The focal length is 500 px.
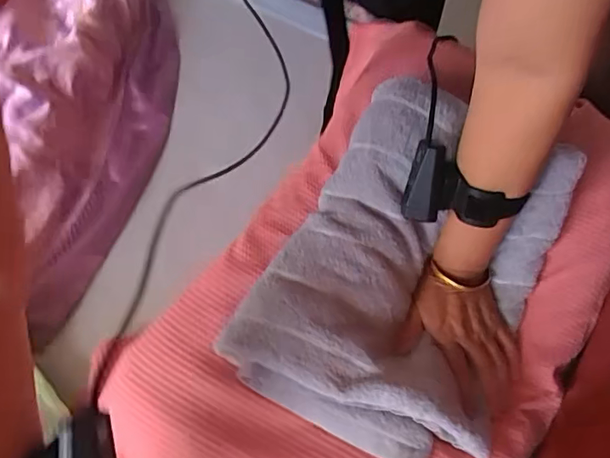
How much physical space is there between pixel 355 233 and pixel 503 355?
0.187 metres

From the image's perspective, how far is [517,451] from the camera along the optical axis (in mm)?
421

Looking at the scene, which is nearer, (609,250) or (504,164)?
(504,164)

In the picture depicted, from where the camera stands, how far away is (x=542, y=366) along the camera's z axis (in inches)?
18.21

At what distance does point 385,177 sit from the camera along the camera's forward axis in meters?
0.479

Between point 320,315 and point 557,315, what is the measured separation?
0.242 m

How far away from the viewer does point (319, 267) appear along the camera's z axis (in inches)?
17.91

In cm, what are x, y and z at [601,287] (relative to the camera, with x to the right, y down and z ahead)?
(30.1, 6.0, 47.4)

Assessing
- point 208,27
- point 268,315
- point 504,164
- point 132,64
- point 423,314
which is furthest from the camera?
point 208,27

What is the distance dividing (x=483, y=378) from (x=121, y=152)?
0.509 metres

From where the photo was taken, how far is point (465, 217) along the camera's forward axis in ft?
1.426

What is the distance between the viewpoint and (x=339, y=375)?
1.337ft

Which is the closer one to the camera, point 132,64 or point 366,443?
point 366,443

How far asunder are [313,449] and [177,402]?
12.9 cm

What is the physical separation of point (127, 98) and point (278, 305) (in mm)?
406

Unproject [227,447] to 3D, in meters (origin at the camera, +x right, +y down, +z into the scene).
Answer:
(-0.066, 0.189, 0.430)

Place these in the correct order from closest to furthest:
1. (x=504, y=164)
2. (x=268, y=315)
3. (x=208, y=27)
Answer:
(x=504, y=164), (x=268, y=315), (x=208, y=27)

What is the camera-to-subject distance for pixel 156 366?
466 millimetres

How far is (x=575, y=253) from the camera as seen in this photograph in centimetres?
47.4

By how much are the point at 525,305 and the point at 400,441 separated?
0.193m

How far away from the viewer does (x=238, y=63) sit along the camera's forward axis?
781 mm

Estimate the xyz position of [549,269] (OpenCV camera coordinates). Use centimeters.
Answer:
(24.9, 4.2, 48.4)

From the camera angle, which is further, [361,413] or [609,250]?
[609,250]
